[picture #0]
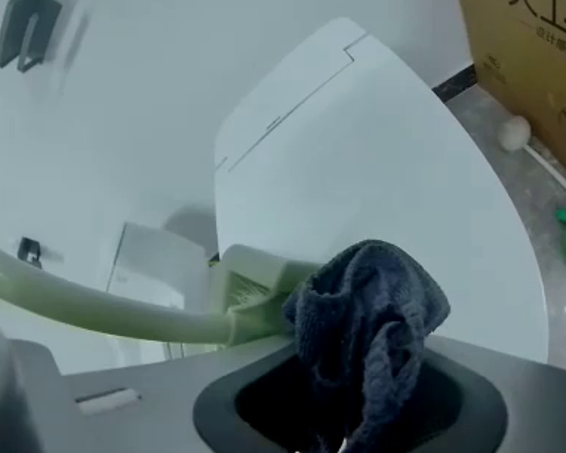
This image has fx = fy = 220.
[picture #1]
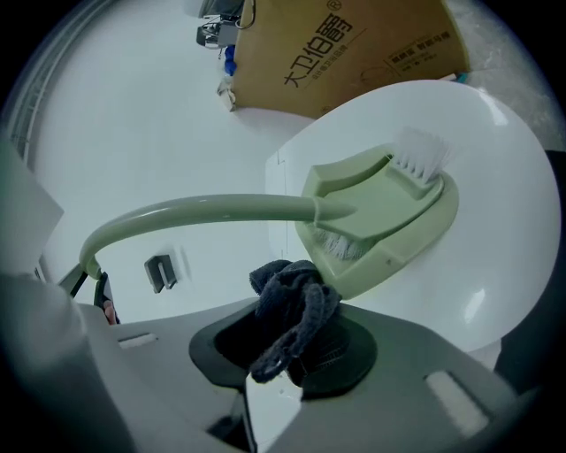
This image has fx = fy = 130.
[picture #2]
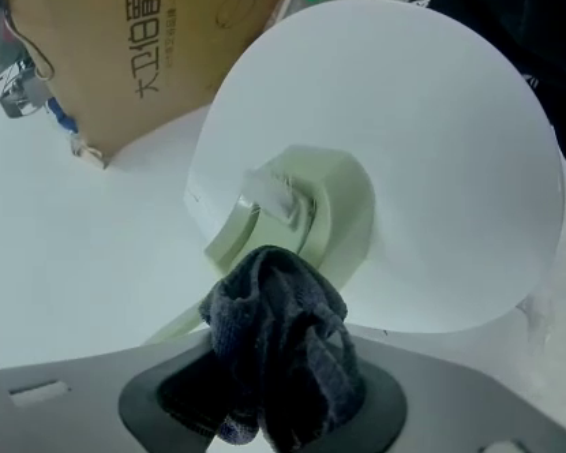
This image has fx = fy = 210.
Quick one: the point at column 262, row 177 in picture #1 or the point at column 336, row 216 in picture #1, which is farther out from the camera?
The point at column 262, row 177 in picture #1
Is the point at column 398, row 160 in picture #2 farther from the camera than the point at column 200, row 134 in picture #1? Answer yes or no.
No
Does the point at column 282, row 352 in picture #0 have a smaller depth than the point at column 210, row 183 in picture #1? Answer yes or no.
Yes
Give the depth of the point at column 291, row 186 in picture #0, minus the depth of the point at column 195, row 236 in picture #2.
-41.4 cm
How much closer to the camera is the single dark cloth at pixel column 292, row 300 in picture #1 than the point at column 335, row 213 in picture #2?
4.7 cm
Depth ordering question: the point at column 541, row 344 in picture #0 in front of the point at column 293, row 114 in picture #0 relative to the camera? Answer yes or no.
Yes
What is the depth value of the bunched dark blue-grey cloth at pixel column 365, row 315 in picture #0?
7.9 cm
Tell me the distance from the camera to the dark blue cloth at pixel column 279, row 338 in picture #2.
7.8 cm
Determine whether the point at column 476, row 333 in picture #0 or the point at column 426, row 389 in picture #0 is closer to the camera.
The point at column 426, row 389 in picture #0
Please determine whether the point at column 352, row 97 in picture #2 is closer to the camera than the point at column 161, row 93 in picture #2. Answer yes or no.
Yes
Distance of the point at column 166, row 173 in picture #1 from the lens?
46.6 cm
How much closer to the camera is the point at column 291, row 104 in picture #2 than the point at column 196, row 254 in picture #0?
70.6 cm
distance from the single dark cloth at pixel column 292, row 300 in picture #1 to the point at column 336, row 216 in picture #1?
6.0 cm
